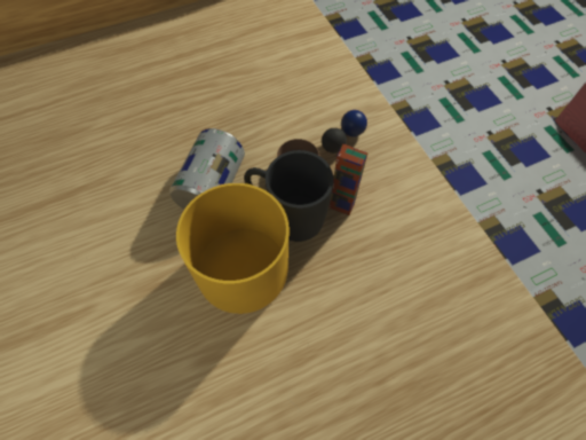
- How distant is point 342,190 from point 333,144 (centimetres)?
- Approx. 10.4 cm.
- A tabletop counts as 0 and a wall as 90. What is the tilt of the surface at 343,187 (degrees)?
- Approx. 90°.
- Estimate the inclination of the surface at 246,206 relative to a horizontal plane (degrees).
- Approx. 89°.
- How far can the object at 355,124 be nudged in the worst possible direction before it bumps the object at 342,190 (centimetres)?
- Approx. 10.8 cm.
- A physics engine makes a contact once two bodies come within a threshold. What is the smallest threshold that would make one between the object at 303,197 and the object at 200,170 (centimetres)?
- Approx. 2.4 cm.
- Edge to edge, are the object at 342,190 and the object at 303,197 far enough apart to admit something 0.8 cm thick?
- No.
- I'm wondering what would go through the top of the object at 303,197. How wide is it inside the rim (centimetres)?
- Approx. 7.8 cm.
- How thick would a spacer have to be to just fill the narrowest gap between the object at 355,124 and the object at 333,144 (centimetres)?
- Approx. 0.6 cm.
